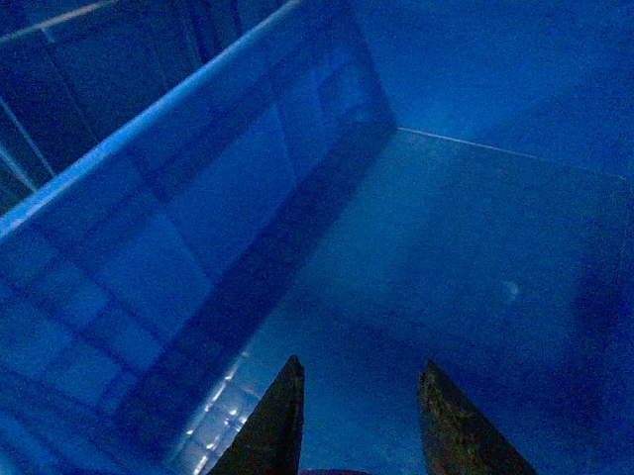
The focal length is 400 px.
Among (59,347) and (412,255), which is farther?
(412,255)

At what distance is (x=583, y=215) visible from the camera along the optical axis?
35.0 centimetres

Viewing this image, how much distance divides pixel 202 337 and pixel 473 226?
25.1 cm

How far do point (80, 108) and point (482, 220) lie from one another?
0.44 m

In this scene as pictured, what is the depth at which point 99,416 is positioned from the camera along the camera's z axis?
0.27m

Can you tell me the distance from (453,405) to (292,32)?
0.32m

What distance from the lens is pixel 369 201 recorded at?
388 mm

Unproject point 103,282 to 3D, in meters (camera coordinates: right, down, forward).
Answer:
(-0.131, 0.022, 0.237)

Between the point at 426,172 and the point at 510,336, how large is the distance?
18.2 centimetres

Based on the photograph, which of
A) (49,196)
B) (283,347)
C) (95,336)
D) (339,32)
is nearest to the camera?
(49,196)

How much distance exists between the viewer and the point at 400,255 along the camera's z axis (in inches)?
13.69

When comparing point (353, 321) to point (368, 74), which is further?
point (368, 74)

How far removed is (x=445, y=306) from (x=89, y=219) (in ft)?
0.83

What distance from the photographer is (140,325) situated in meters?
0.28

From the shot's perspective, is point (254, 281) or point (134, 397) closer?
point (134, 397)

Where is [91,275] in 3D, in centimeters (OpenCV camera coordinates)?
(-13.3, 1.7, 22.9)

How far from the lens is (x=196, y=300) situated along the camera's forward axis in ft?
1.07

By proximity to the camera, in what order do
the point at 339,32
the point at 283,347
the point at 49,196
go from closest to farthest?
the point at 49,196
the point at 283,347
the point at 339,32

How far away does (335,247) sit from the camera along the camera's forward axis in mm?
360

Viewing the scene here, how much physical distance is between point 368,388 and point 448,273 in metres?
0.12

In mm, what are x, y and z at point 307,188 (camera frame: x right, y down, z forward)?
(-16, -60, 408)

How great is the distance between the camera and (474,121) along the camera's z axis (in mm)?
406

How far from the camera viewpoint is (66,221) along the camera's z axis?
8.14 inches
